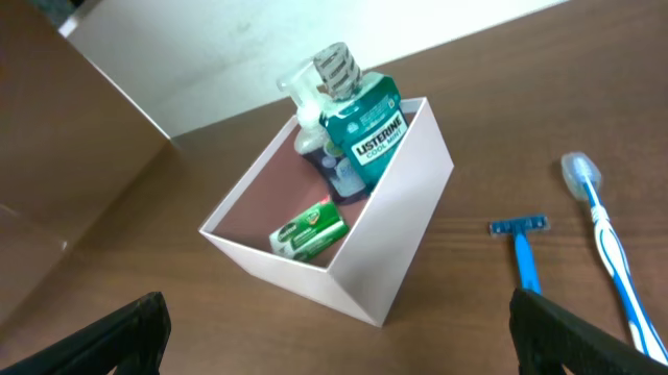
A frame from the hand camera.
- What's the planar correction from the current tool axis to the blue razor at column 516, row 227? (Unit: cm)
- right by 14.9cm and down by 7.3cm
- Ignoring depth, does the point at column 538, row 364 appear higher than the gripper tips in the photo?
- no
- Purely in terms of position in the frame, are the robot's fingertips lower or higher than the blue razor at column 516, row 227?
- lower
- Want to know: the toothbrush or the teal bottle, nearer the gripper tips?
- the teal bottle
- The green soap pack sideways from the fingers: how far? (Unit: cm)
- left by 1.7cm
